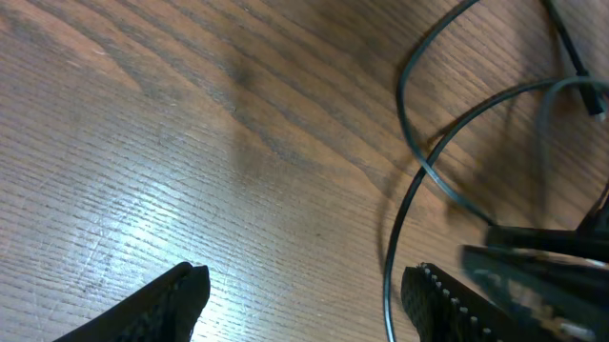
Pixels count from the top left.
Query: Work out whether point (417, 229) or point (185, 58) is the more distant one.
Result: point (417, 229)
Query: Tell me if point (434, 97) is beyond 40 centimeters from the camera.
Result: nope
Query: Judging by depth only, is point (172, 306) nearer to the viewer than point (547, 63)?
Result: yep
